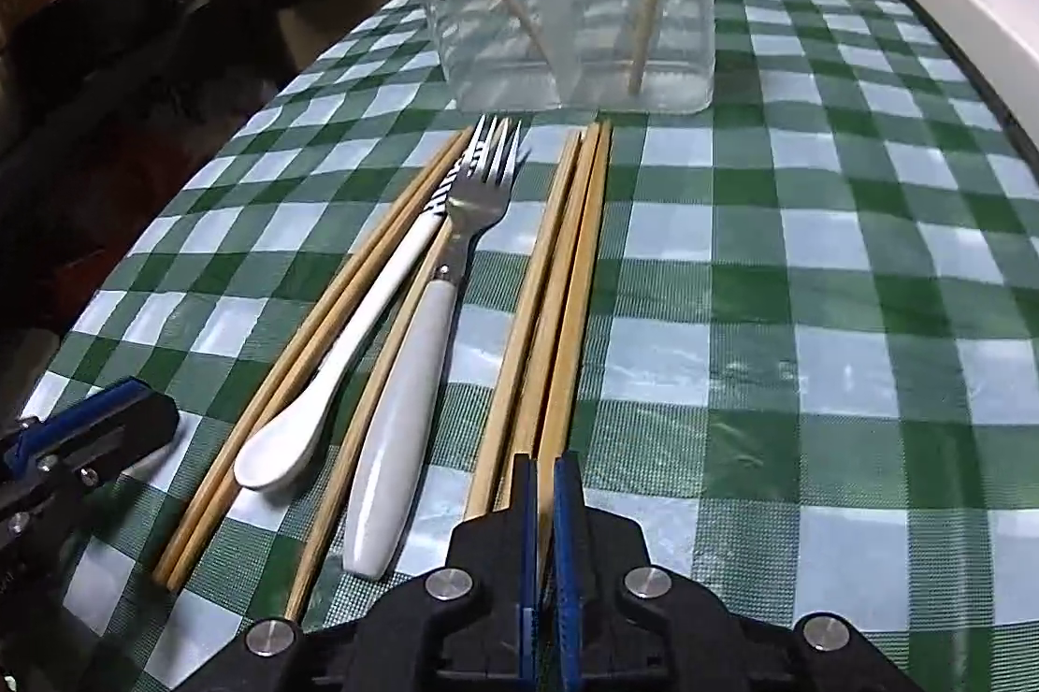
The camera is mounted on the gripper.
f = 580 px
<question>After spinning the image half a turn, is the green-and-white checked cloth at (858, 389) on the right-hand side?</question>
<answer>no</answer>
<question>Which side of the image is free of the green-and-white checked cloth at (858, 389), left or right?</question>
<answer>left</answer>
